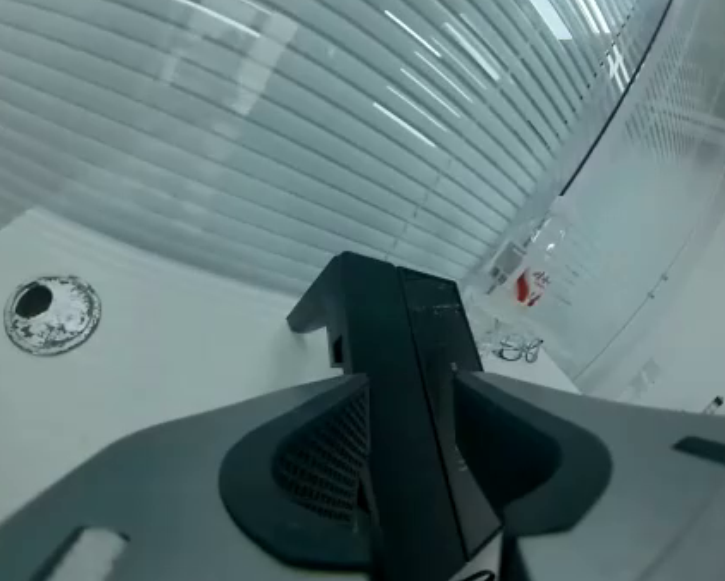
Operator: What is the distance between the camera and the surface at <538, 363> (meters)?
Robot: 0.432 meters
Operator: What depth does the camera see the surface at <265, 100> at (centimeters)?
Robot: 17.4 centimeters
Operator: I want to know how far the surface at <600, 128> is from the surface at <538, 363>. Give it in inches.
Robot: 16.9 inches
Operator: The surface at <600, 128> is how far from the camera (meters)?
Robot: 0.225 meters
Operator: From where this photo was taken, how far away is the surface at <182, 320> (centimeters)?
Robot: 22.2 centimeters
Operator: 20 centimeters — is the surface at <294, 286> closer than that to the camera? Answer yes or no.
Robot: No
